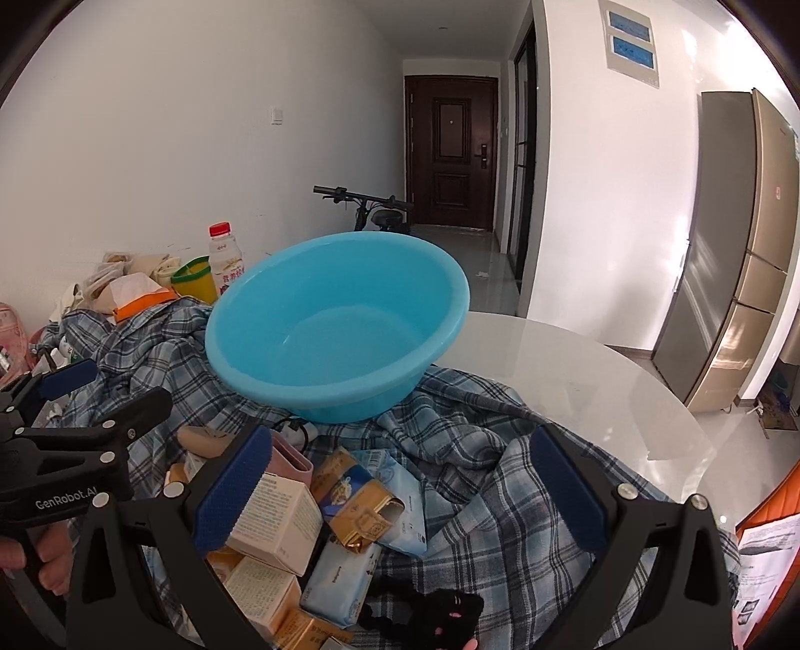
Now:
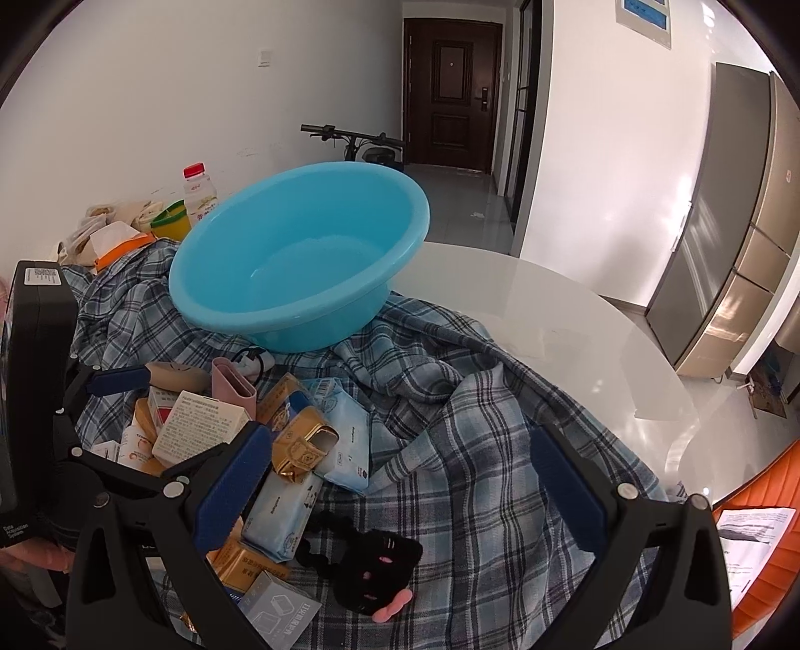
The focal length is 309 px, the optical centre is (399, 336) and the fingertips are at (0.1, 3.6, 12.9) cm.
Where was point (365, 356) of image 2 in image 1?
[409, 426]
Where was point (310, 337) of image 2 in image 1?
[355, 411]
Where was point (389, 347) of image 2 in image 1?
[434, 418]
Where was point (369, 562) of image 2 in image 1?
[439, 619]
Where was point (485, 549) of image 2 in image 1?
[540, 594]
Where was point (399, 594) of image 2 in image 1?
[467, 644]
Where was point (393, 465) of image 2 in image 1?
[451, 529]
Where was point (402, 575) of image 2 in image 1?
[468, 627]
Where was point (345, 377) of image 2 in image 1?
[392, 447]
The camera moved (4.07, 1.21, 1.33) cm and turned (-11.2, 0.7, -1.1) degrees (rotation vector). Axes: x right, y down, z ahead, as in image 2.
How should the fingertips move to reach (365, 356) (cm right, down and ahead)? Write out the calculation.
Same point in image 1: (409, 426)
Lens distortion: small
Corrected for the turn = (409, 426) rotated by (11.2, -0.7, 1.1) degrees = (404, 363)
Disparity in x = 404 - 365 = 39 px
Pixels from centre = 404 - 399 = 5 px
Depth = (focal length × move right - pixels from centre × move ahead) / disparity = (309 × 4.07 - 5 × 1.33) / 39 = (1257.63 - 6.65) / 39 = 1250.98 / 39 = 32.1 cm
Right of the camera = (x - centre x) × depth / focal length = (365 - 399) × 32.1 / 309 = -3.5 cm
Down from the camera = (y - centre y) × depth / focal length = (356 - 336) × 32.1 / 309 = 2.1 cm
From the fingertips = (right, down, depth) - fingertips = (-3.5, 2.1, 32.1) - (0.1, 3.6, 12.9) = (-3.6, -1.5, 19.2) cm
Between the fingers? no
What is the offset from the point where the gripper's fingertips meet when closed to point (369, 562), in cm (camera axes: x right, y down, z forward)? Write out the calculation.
Same point in image 1: (439, 619)
Lens distortion: too large to triangulate
Depth by eye ≈ 15.6 cm
Right of the camera ≈ -1.9 cm
Down from the camera ≈ 14.3 cm
From the fingertips = (right, down, depth) - fingertips = (-1.9, 14.3, 15.6) - (0.1, 3.6, 12.9) = (-2.0, 10.7, 2.7) cm
Between the fingers? no
